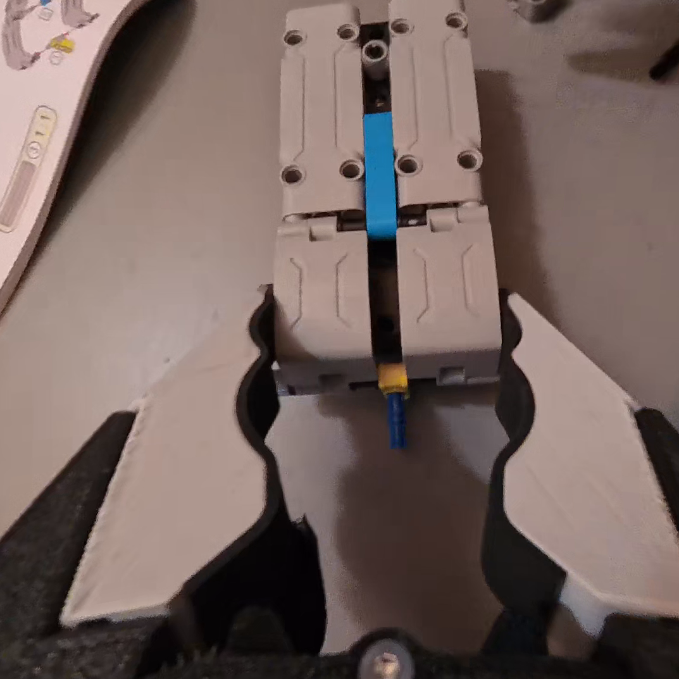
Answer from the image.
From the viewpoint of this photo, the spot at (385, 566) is 0.15 m away.
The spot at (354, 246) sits 0.13 m from the camera.
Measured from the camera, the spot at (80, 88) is 0.19 m away.
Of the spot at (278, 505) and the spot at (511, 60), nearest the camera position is the spot at (278, 505).
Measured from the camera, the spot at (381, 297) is 0.14 m away.
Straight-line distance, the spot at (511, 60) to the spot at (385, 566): 0.18 m.
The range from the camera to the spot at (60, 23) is 0.20 m.
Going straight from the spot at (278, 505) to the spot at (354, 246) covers 0.07 m.
